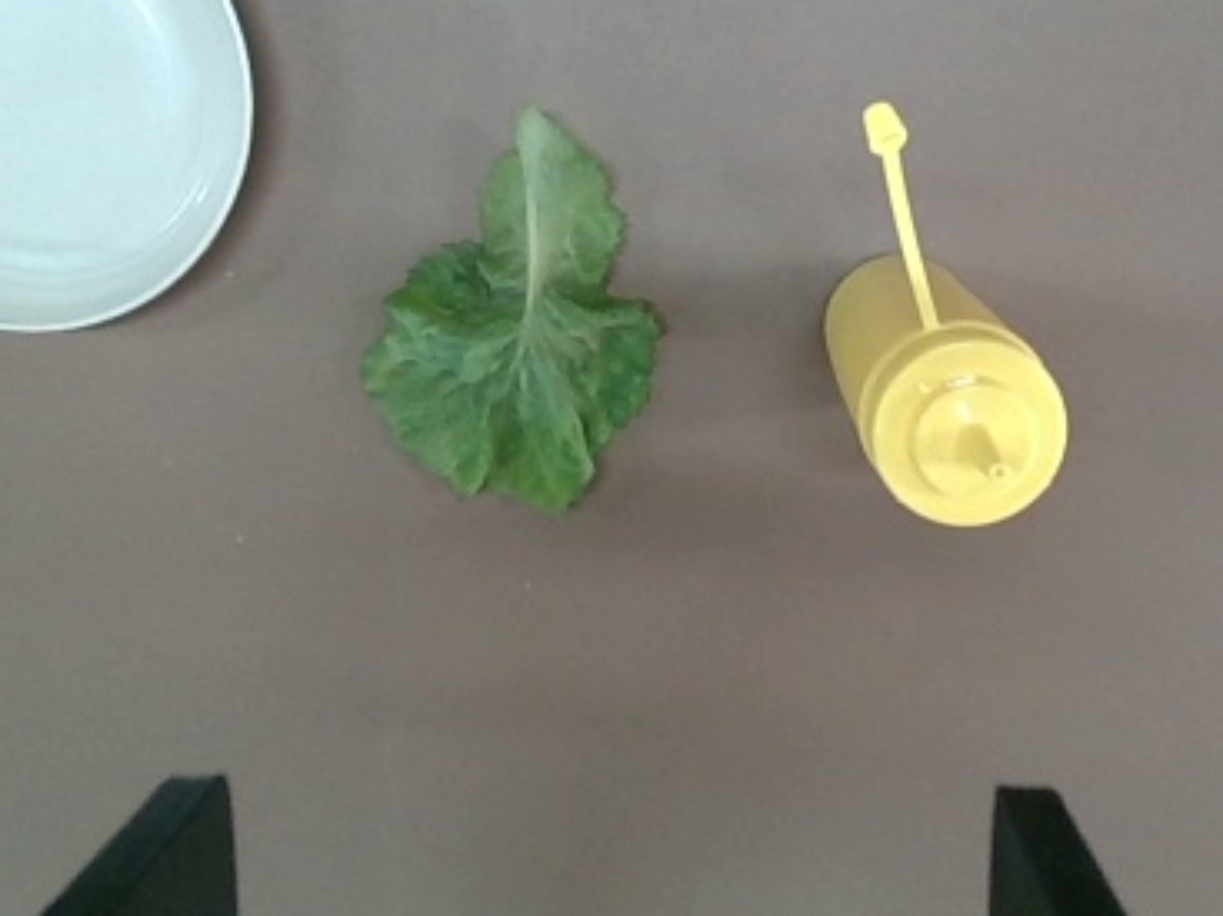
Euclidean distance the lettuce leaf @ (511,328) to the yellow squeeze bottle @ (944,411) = 8.5 inches
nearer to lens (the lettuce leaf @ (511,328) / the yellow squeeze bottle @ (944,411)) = the yellow squeeze bottle
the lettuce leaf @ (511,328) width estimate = 4.3 inches
